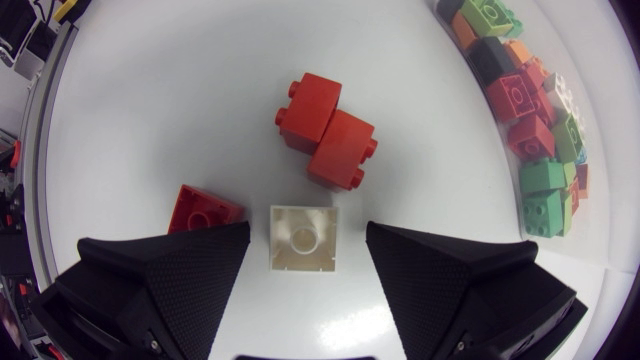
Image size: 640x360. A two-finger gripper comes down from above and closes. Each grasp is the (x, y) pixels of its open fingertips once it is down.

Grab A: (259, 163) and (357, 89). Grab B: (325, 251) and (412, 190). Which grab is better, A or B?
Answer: A

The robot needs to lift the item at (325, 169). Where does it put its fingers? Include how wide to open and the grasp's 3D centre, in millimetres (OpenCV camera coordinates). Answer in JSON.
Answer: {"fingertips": [[277, 171], [365, 114]], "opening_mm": 58, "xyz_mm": [7, -14, 121]}

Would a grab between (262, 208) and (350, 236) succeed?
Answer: Yes

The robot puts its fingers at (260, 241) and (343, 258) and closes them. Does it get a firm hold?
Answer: Yes

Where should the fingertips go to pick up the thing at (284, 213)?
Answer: [[259, 226], [347, 246]]

